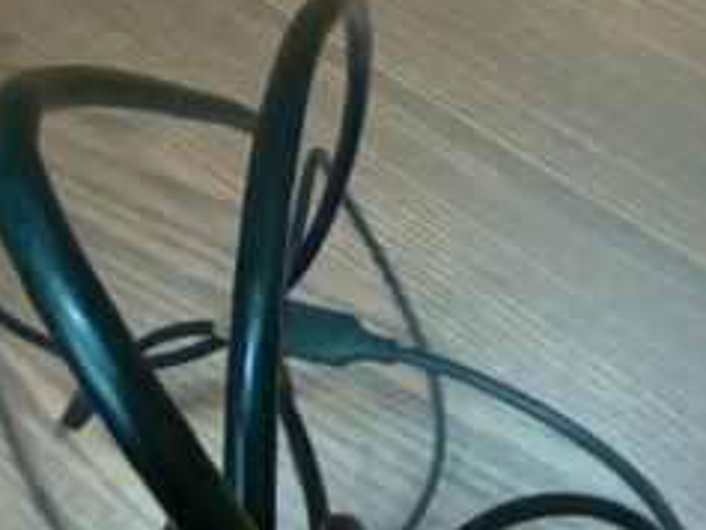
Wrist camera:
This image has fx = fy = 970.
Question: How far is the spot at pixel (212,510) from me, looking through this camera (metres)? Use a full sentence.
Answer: The range from the camera to the spot at pixel (212,510) is 0.077 m.

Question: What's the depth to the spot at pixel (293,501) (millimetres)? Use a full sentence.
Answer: The camera sees the spot at pixel (293,501) at a depth of 416 mm.

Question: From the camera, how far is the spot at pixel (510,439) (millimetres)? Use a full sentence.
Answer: The camera sees the spot at pixel (510,439) at a depth of 421 mm.

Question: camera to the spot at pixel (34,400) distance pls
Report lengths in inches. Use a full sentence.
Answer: The spot at pixel (34,400) lies at roughly 17.0 in from the camera.

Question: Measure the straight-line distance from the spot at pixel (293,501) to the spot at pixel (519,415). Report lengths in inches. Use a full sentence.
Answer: The segment joining the spot at pixel (293,501) and the spot at pixel (519,415) has a length of 4.1 in.

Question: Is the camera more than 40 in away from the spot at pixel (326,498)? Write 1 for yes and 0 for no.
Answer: 0

